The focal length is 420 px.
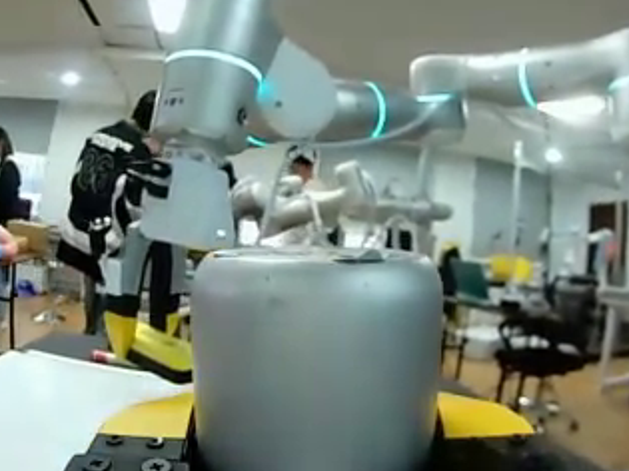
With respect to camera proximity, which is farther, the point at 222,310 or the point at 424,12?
the point at 424,12

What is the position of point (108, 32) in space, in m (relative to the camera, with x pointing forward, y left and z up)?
(3.157, 1.860, 1.792)

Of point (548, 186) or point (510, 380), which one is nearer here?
point (510, 380)

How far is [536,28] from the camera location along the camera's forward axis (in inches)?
99.40

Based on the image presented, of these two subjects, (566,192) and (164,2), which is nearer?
(164,2)

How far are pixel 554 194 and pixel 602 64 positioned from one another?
495.5 centimetres

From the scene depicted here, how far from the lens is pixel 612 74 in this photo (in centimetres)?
46.6

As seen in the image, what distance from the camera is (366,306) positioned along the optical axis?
7.0 cm

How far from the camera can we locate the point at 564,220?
183.77 inches

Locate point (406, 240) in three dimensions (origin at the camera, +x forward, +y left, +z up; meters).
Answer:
(2.174, -0.478, -0.028)

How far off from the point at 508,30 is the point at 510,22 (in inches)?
4.34

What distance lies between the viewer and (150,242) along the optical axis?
0.38m

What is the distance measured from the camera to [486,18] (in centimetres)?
256.7

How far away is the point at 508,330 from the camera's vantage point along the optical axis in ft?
8.59

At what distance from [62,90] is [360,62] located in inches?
141.24

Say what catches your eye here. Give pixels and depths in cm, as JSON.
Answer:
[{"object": "probe", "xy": [318, 404], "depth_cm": 6.9}]

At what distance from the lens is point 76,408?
36.3 cm

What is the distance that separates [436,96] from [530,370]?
1.96 meters
